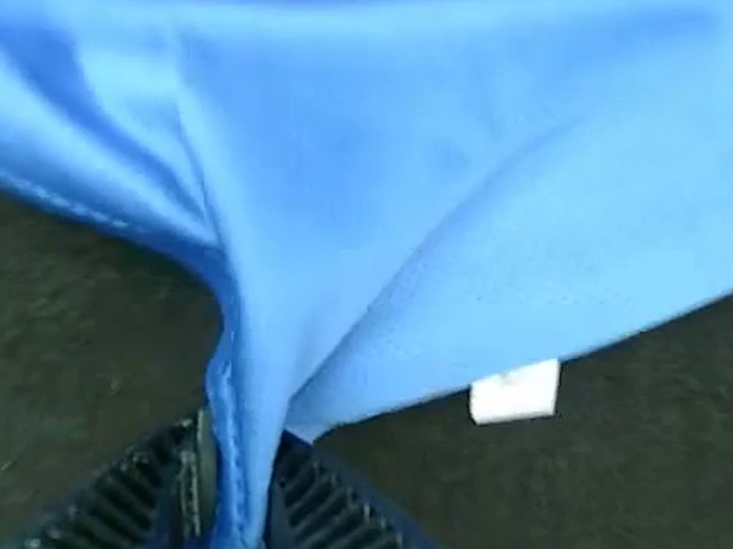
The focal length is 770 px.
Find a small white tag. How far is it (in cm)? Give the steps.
Location: (512, 391)
Endpoints: (469, 399), (557, 387)
Span in the image = √((557 − 469)² + (399 − 387)²) = 89 px
Real span ≈ 1.9 cm
Distance = focal length × real span ÷ span in the image = 770 × 1.9 ÷ 89 = 16.4 cm
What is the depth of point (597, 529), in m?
0.189
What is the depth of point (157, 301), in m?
0.165
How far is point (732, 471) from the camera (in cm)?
18.0
